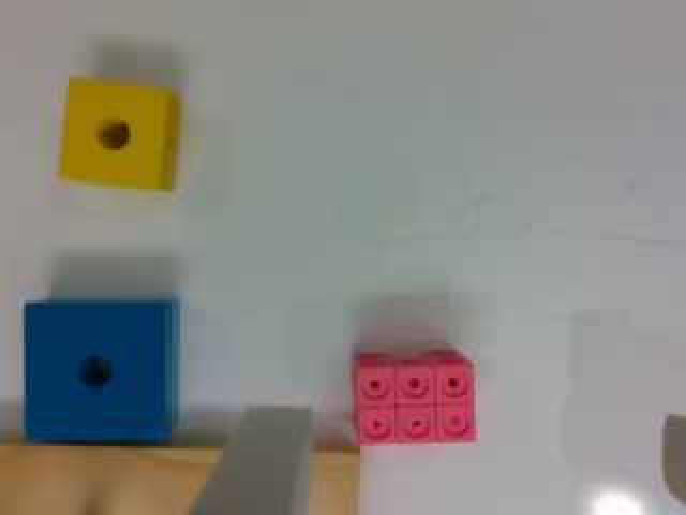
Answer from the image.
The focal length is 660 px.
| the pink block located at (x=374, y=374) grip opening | 2 cm |
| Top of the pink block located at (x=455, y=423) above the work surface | 4 cm |
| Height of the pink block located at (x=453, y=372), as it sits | 4 cm |
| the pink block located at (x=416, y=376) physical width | 2 cm |
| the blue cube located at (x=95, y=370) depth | 35 cm |
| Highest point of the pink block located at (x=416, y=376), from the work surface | 4 cm |
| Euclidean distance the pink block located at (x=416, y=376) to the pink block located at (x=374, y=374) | 2 cm |
